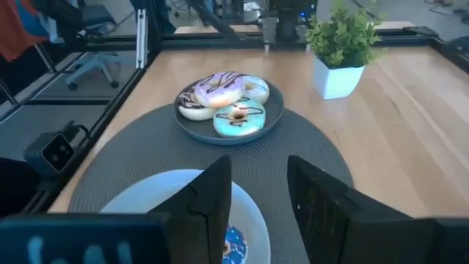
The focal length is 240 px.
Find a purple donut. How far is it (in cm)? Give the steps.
Location: (218, 90)
Edge pixels: (197, 101), (242, 78)
Size in pixels = sqrt((242 - 197)^2 + (101 - 78)^2) = 51 px
True size: about 8.0 cm
Depth = focal length * true size / size in pixels = 240 * 8.0 / 51 = 37.6 cm
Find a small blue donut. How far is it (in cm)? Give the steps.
Location: (238, 118)
Edge pixels: (216, 131), (263, 107)
Size in pixels = sqrt((263 - 216)^2 + (131 - 107)^2) = 53 px
True size: about 8.3 cm
Depth = focal length * true size / size in pixels = 240 * 8.3 / 53 = 37.6 cm
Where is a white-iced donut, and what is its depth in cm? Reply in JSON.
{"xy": [256, 86], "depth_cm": 43.3}
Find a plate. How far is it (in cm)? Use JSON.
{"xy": [150, 191], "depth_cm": 30.1}
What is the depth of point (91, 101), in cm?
192.2
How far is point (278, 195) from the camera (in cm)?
30.4
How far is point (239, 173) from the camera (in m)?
0.333
